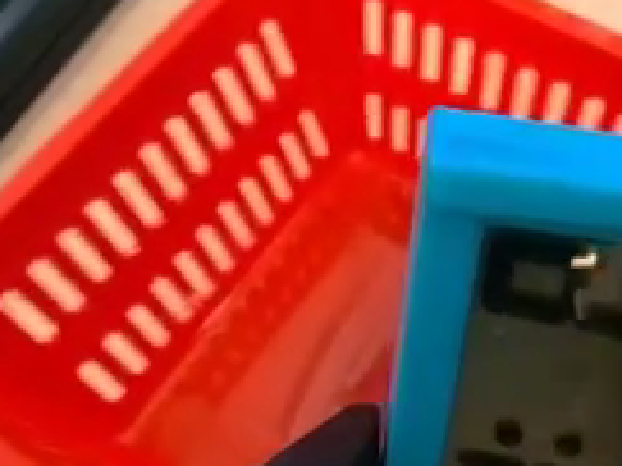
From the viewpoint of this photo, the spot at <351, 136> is 196 millimetres away.
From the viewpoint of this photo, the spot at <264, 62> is 170 millimetres away.
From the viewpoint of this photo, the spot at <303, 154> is 188 millimetres away.
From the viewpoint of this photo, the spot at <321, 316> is 181 millimetres away.
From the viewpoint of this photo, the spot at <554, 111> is 156 millimetres away.
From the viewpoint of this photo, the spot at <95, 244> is 152 millimetres away.
